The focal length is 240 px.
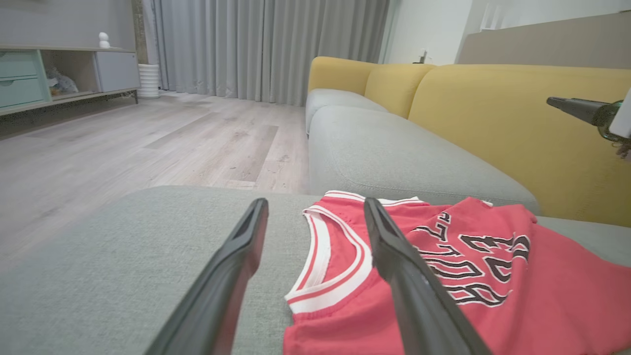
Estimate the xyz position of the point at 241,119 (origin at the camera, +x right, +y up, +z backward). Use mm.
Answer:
(-708, 660, -2294)

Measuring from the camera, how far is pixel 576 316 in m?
0.199

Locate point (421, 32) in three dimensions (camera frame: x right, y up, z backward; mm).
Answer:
(939, 1399, -2110)

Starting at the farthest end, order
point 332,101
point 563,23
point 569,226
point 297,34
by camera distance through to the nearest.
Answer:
point 297,34
point 332,101
point 563,23
point 569,226

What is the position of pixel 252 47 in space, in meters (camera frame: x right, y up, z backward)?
(-0.825, 1.845, -3.098)

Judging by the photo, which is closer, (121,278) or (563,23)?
(121,278)

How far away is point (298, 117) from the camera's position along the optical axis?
268.1 centimetres

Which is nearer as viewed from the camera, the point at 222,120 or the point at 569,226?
the point at 569,226

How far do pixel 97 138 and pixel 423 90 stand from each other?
197.8cm

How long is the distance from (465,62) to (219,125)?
6.081 feet

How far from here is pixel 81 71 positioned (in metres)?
1.772

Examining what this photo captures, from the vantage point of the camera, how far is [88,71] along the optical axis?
1782 millimetres

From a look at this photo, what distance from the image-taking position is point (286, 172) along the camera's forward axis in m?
1.340

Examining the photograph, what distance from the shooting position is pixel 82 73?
1778 millimetres

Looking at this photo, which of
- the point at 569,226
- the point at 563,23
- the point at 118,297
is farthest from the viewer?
the point at 563,23

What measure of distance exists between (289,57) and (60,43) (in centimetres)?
227.2

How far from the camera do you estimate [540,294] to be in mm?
222

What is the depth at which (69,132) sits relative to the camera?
1455mm

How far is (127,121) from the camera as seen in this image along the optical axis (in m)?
1.805

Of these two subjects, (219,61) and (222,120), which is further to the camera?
(219,61)

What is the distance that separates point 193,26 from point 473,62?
3169 millimetres

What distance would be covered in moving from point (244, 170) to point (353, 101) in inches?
37.37

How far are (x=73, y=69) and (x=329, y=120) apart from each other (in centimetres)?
214.9
